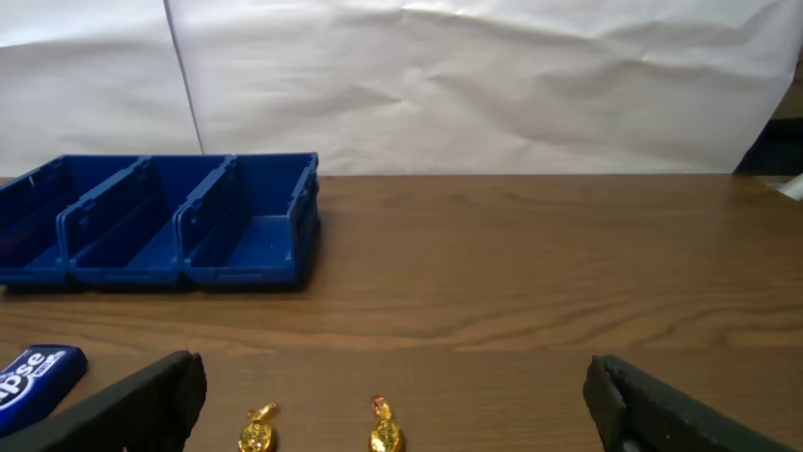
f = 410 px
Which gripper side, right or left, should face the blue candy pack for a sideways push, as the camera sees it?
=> Left.
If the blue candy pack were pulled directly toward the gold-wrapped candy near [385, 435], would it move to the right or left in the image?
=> Right.
